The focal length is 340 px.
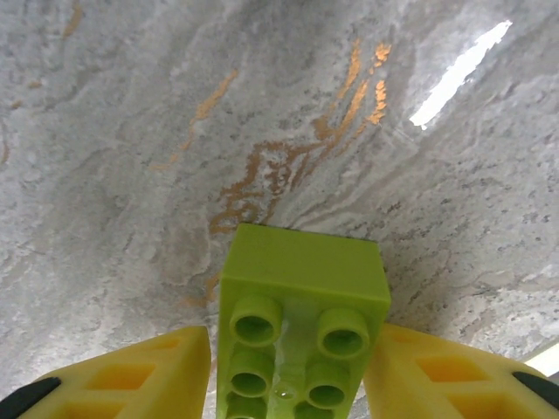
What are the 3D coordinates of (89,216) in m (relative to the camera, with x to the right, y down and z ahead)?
(-0.046, 0.001, 0.081)

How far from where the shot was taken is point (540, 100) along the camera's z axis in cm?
6.0

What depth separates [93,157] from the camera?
73mm

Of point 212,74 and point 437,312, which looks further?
point 437,312

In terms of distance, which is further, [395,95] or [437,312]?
[437,312]

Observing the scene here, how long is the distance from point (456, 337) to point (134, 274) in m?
0.086

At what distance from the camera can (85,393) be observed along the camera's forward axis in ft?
0.193

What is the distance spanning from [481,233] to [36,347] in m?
0.133

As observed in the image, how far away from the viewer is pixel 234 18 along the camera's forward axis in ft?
0.191

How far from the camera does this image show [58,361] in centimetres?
11.1

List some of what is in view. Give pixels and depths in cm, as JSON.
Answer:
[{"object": "lime green brick", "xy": [297, 324], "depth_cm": 6.7}]

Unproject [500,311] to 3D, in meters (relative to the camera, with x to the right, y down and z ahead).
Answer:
(0.055, 0.025, 0.084)

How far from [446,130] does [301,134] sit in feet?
0.090

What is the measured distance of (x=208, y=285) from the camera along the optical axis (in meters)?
0.088

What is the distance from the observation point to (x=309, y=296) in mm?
63

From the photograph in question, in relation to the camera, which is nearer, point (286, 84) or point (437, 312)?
point (286, 84)

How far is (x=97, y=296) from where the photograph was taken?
0.309 feet

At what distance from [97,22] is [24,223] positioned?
54 mm
